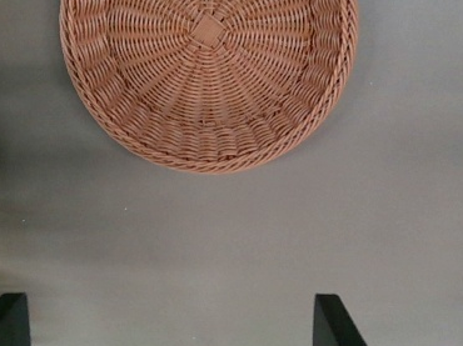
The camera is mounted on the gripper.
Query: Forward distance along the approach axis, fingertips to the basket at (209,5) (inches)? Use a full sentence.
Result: Along the gripper's pointing direction, the basket at (209,5) lies ahead of the fingertips by 14.9 in.
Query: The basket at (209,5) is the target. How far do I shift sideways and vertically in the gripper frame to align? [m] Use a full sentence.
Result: To line the gripper up with the basket at (209,5) in its own frame, it should move 0.013 m right and 0.141 m up.
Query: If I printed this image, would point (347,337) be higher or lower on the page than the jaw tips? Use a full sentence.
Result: In the image, point (347,337) appears lower than the jaw tips.
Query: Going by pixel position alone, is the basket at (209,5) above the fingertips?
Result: Yes.
